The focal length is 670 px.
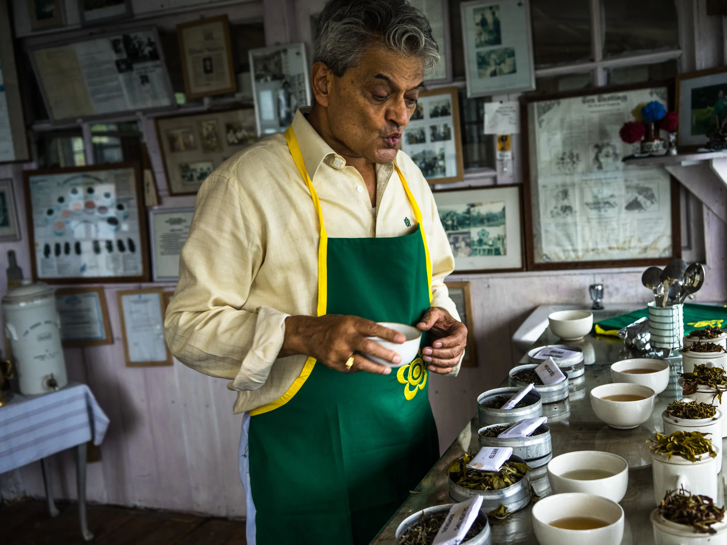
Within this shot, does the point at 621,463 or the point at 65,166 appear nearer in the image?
the point at 621,463

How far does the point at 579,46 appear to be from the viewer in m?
2.65

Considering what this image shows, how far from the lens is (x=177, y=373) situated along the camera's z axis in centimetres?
343

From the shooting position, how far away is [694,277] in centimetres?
202

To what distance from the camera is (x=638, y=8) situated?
256 centimetres

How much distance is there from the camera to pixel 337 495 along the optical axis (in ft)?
5.16

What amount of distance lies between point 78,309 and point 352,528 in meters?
2.47

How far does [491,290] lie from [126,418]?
6.73 feet

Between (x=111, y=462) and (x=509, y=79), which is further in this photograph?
(x=111, y=462)

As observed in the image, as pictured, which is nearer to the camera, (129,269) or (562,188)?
(562,188)

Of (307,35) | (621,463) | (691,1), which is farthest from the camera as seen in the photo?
(307,35)

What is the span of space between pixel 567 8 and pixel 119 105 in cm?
210

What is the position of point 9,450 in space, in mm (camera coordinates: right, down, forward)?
(-1557, 785, 2960)

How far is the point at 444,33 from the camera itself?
9.14 feet

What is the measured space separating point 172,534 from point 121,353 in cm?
95

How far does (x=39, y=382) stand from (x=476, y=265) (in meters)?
2.10

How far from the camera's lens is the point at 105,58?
327 centimetres

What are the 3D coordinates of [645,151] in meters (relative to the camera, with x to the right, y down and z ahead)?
(1.01, -0.43, 2.41)

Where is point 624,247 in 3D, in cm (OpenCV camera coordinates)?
(104, -10, 268)

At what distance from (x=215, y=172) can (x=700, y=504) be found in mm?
1151

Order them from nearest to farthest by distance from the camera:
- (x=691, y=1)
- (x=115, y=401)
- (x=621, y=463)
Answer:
(x=621, y=463) → (x=691, y=1) → (x=115, y=401)

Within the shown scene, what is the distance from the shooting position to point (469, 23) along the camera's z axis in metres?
2.73

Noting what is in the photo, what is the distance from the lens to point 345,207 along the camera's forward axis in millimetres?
1604
